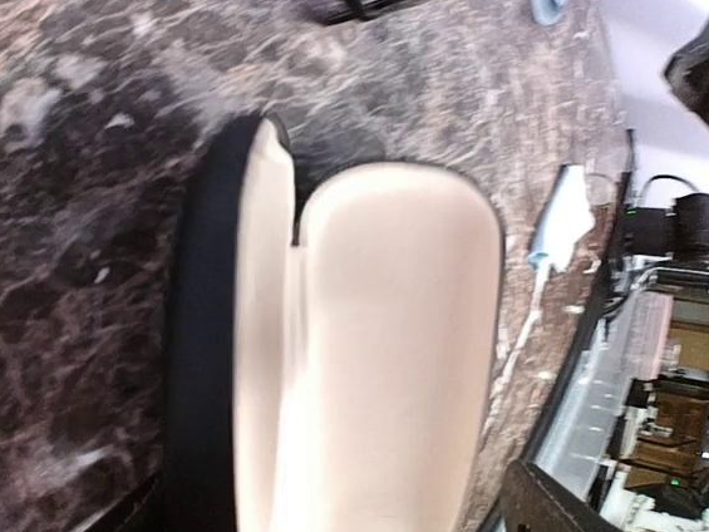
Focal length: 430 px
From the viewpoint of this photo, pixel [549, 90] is 27.2cm away.
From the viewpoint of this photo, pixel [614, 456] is 74.0cm away.
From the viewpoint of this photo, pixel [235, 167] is 5.5cm away.
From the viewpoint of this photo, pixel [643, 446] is 363.3cm away.
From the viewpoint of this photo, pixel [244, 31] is 10.4cm away.
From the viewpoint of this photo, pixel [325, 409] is 11.7cm away.
